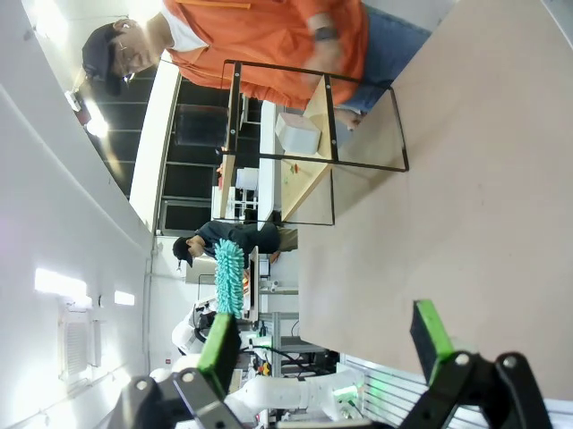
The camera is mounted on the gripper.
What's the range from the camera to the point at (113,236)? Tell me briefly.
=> Estimated at 3.93 m.
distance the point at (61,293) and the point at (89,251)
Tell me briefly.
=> About 0.74 m, straight-line.
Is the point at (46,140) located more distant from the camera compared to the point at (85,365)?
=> No
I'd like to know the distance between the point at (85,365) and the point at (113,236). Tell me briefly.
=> Roughly 1.72 m in a straight line.
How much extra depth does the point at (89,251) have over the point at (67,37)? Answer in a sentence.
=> The point at (89,251) is farther by 0.74 m.
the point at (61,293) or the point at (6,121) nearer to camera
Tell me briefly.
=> the point at (6,121)
